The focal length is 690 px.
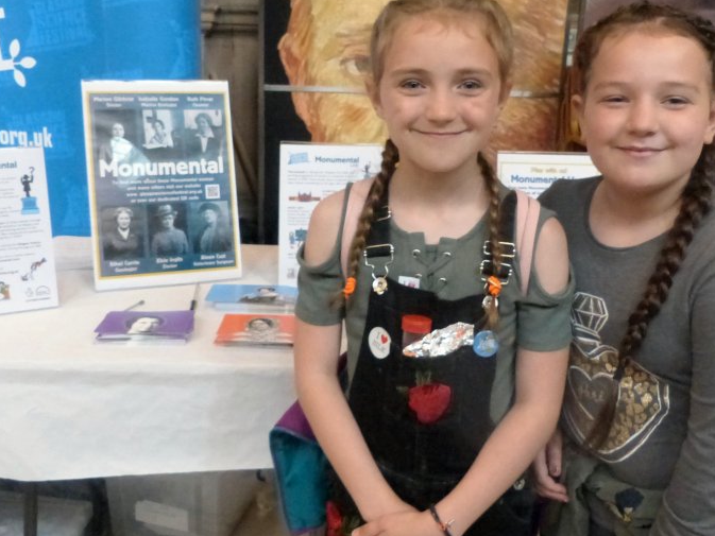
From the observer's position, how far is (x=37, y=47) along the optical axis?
1.71 meters

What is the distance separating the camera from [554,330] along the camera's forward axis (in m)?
0.93

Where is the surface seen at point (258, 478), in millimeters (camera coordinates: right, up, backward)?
(-296, -627, -2119)

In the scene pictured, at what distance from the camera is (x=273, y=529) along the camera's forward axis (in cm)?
209

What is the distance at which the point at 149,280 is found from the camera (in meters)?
1.55

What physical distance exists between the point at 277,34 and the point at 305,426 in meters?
1.57

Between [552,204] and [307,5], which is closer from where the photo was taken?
[552,204]

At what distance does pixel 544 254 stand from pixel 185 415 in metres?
0.70

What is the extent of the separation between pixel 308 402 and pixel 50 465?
22.9 inches

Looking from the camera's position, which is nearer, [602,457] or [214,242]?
[602,457]

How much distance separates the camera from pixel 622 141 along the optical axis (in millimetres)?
860

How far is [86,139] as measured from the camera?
1458 millimetres

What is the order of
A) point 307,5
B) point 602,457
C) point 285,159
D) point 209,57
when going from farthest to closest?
1. point 209,57
2. point 307,5
3. point 285,159
4. point 602,457

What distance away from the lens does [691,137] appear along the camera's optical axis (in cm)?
84

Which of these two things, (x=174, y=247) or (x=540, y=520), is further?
(x=174, y=247)

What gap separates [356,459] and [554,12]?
72.1 inches

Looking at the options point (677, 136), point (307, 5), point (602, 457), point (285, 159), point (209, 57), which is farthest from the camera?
point (209, 57)

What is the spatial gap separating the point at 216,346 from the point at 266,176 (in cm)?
127

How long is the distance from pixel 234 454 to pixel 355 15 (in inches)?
59.7

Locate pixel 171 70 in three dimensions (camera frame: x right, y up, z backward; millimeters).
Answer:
(-480, 511, -1760)

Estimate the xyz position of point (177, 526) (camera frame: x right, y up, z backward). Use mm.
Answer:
(-493, -708, -1951)

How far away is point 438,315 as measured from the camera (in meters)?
0.91

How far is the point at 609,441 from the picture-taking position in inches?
38.9
